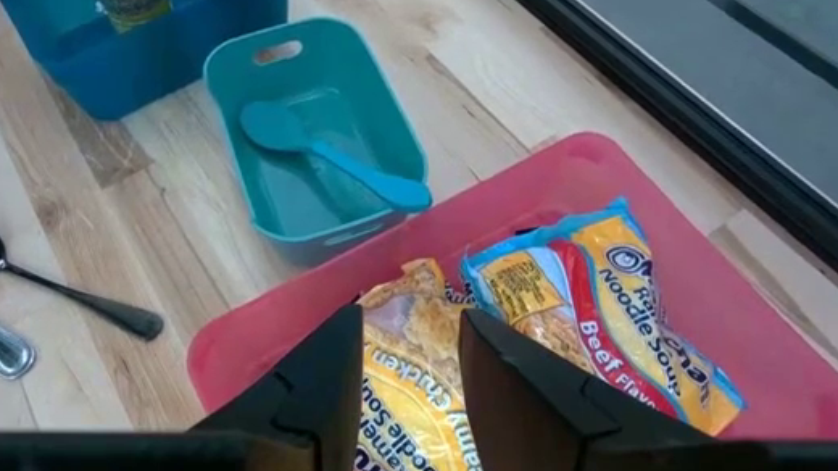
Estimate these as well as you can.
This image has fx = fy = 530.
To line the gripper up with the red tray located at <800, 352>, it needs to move 19.4cm right.
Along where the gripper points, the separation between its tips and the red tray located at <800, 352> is 11.4cm.
